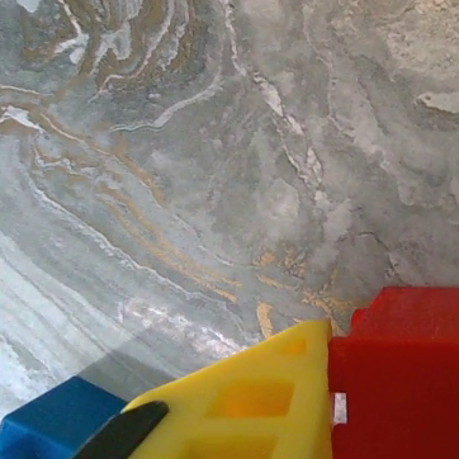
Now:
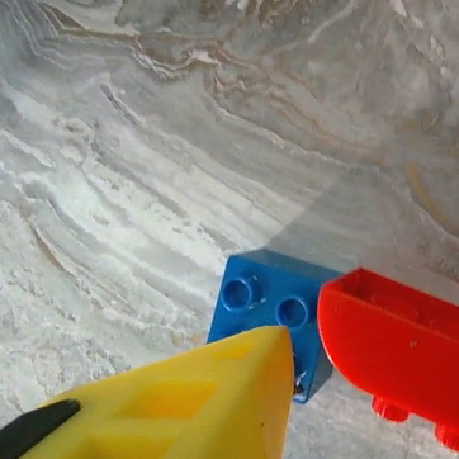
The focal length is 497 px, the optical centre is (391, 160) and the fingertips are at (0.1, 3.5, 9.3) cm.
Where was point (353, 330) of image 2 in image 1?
out of view
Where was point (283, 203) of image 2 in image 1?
[105, 325]
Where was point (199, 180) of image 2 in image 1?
[5, 277]
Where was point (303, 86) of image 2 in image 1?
[144, 182]
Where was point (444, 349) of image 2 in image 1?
out of view
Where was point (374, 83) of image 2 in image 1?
[232, 195]
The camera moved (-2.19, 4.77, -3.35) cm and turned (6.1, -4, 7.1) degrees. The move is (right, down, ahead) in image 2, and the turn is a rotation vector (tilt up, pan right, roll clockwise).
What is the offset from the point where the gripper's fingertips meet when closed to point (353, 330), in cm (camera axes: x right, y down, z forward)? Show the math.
Same point in image 1: out of view, so can't triangulate
Depth ≈ 10.5 cm
Right of the camera = (x - centre x) * depth / focal length = (353 - 391) * 10.5 / 497 = -0.8 cm
Down from the camera = (y - centre y) * depth / focal length = (330 - 160) * 10.5 / 497 = 3.6 cm
Offset = (right, down, depth) - fingertips = (-0.8, 3.6, 10.5) - (0.1, 3.5, 9.3) = (-0.9, 0.1, 1.2) cm
Between the fingers? maybe
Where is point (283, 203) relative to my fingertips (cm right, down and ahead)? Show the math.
Same point in image 1: (105, 325)
Lens distortion: small
Without the rotation = (105, 325) rotated by (-6.1, 4, -7.1) degrees = (163, 412)
Shift in y = 412 - 203 = 209 px
Pixels from centre = 412 - 160 = 252 px
Depth = (focal length * move down - pixels from centre * move ahead) / shift = (497 * 4.77 - 252 * (-3.35)) / 209 = (2370.69 - (-844.2)) / 209 = 3214.89 / 209 = 15.4 cm
Right of the camera = (x - centre x) * depth / focal length = (283 - 391) * 15.4 / 497 = -3.3 cm
Down from the camera = (y - centre y) * depth / focal length = (203 - 160) * 15.4 / 497 = 1.3 cm
Offset = (right, down, depth) - fingertips = (-3.3, 1.3, 15.4) - (0.1, 3.5, 9.3) = (-3.4, -2.2, 6.1) cm
Between the fingers? no
